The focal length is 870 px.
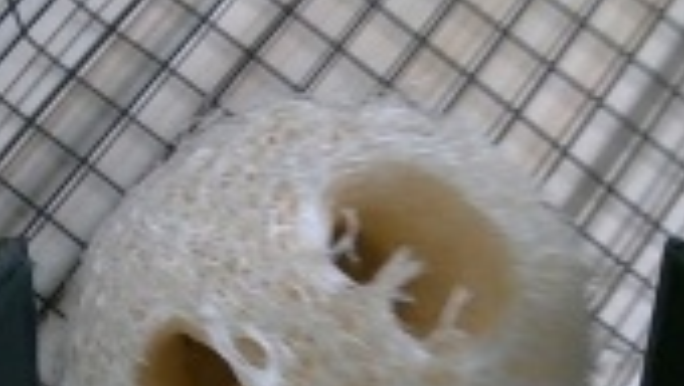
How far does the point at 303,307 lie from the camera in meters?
0.095

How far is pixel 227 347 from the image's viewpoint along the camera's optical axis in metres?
0.093

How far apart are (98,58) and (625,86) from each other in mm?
118

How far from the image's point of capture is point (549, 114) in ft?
0.655

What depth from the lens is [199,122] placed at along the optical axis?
0.596 ft

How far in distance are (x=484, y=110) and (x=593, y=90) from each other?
0.087 ft

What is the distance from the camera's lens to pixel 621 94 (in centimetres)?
20.4

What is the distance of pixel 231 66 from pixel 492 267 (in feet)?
0.339

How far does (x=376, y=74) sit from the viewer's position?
0.193 meters

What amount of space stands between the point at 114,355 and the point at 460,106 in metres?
0.120

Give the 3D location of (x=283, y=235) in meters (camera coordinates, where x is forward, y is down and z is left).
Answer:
(0.097, 0.005, 0.007)

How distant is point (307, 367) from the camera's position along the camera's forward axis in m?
0.093

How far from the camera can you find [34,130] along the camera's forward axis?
6.87 inches

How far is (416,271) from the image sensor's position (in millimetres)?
100

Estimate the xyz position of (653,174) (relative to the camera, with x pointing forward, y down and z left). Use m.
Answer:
(0.202, -0.004, -0.069)

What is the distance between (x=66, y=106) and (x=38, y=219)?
24mm

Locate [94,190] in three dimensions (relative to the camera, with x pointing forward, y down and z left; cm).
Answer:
(17.5, 0.0, 5.1)

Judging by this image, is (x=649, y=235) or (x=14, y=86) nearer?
(x=14, y=86)

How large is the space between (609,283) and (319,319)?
0.117 meters
